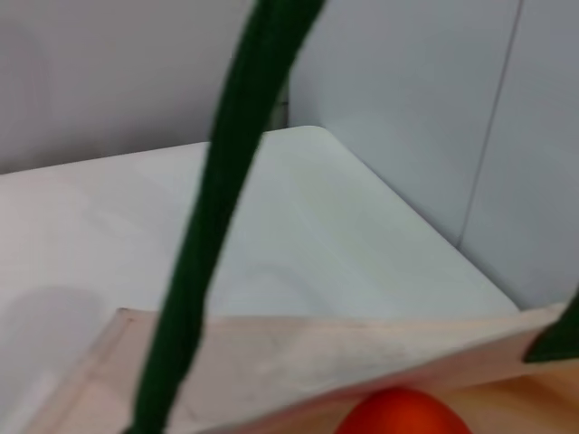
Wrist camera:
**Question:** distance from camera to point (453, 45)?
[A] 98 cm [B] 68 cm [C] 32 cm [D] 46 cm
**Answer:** D

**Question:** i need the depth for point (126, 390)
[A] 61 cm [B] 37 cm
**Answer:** B

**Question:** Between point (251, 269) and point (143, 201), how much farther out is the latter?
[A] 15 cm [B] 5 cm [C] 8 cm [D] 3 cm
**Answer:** C

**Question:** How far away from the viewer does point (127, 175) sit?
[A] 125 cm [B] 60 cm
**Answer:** B

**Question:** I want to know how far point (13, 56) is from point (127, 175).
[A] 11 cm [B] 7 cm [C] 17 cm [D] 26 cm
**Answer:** C

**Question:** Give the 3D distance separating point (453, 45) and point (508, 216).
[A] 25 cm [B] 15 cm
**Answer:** B

